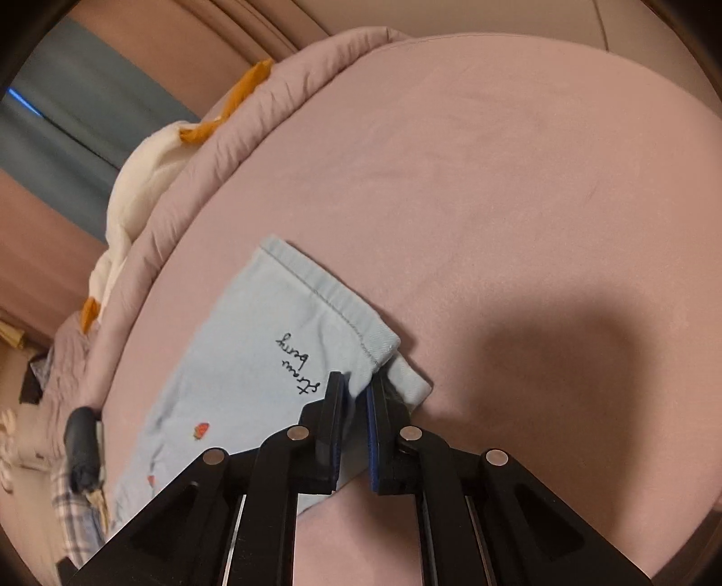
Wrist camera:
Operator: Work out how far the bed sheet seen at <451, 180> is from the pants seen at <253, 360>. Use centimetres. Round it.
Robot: 16 centimetres
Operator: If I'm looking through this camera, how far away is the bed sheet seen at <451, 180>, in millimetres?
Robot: 135 millimetres
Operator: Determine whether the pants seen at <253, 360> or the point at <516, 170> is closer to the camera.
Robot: the point at <516, 170>
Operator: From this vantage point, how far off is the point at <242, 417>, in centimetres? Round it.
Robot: 16 centimetres
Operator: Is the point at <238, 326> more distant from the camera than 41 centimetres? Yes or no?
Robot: no
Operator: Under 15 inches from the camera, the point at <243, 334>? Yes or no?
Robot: yes
